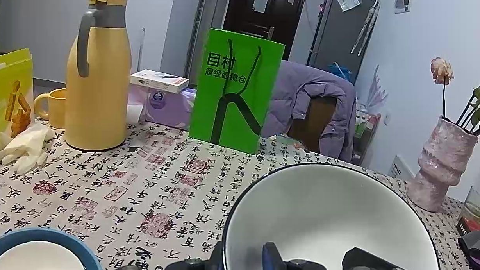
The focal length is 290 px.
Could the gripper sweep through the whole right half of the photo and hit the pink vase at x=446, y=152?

Yes

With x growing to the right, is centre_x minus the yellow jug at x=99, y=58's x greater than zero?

Yes

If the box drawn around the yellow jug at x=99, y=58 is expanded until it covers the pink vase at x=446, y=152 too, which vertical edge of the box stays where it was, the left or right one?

Left

